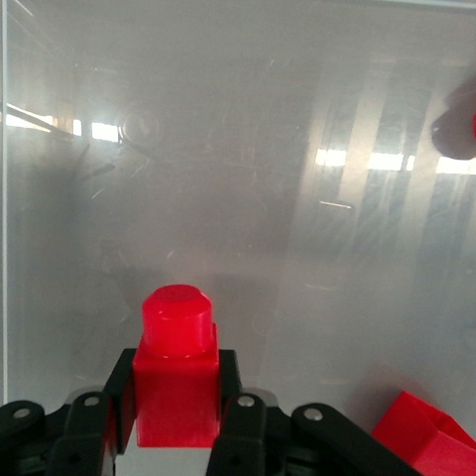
Find the distance between the red block at pixel (176, 362) and the camera.
a: 8 inches b: 12 inches c: 4 inches d: 5 inches
d
3 inches of clearance, enough for the red block at pixel (176, 362)?
a: Yes b: No
a
